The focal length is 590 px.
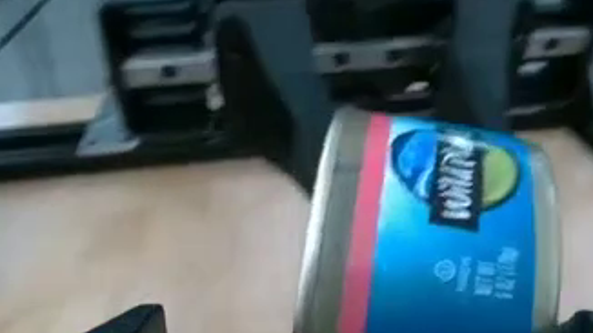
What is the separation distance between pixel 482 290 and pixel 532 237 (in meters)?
0.014

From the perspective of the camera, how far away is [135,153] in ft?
1.723

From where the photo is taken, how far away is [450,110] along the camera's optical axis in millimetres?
183

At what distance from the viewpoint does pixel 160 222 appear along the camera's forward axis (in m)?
0.459

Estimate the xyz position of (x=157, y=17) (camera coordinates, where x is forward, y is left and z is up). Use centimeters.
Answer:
(20.4, 4.7, 5.0)

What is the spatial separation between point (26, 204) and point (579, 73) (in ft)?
1.588

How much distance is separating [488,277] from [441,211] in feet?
0.045

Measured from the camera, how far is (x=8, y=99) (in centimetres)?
285.7

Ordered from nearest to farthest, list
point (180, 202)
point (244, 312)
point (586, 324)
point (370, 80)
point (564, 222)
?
point (586, 324), point (370, 80), point (244, 312), point (564, 222), point (180, 202)

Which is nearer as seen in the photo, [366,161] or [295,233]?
[366,161]

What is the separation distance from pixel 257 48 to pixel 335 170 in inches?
3.02

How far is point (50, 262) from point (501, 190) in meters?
0.390

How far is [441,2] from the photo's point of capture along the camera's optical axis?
20.3 cm

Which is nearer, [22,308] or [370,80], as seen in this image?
[370,80]

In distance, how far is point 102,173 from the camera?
531 millimetres

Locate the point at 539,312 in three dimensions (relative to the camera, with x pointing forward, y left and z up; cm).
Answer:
(9.7, -4.1, -2.5)

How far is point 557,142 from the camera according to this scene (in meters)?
0.524

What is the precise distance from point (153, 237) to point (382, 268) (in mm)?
367

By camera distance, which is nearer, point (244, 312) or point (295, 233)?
point (244, 312)

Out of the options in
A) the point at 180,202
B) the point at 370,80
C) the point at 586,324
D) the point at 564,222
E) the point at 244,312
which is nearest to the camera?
the point at 586,324

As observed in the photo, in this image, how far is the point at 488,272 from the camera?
0.099m

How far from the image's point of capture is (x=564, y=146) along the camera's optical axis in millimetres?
517

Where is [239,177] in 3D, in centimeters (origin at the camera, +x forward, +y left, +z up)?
(50.9, 4.9, -1.0)
